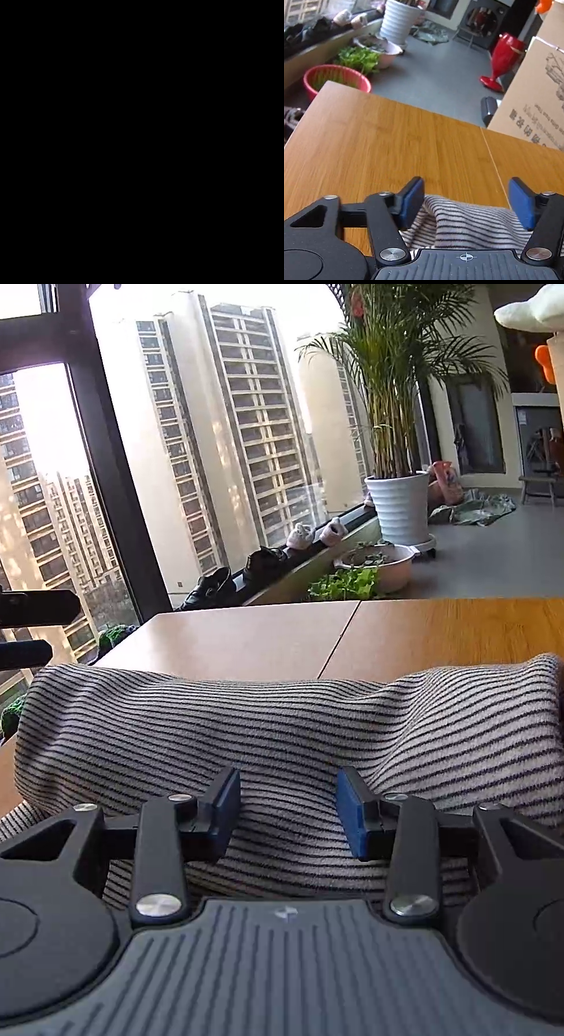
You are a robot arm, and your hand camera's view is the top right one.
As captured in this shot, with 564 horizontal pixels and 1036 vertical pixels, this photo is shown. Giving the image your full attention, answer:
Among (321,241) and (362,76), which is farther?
(362,76)

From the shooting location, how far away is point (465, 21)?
3.58 meters

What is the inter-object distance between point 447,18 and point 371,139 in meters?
3.88

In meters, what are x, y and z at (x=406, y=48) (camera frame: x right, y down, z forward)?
(-0.187, -0.868, 2.274)

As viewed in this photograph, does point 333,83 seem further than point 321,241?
Yes

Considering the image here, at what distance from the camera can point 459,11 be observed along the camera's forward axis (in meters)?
3.56

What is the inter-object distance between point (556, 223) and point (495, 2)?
4.06m

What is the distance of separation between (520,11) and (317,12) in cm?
320.3

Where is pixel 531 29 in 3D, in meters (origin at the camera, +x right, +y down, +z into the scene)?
(1.442, -1.518, 2.948)

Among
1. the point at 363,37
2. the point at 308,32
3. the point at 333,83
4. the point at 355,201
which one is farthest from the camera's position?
the point at 363,37

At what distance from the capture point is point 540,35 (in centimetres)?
93.3

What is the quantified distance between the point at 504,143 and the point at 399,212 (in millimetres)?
346

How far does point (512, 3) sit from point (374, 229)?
4122 mm

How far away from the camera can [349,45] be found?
1573mm

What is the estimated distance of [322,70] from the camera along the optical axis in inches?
45.73

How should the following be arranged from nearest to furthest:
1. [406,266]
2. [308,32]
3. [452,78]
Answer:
[406,266]
[308,32]
[452,78]

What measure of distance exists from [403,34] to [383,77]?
1.937 feet

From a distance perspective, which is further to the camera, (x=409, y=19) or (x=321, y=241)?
(x=409, y=19)

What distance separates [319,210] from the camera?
9.2 cm

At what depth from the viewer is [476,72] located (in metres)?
2.50

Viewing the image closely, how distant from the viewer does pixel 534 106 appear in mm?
959

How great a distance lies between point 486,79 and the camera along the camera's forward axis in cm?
223.2

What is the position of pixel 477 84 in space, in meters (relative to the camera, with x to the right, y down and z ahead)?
(0.489, -0.513, 2.212)
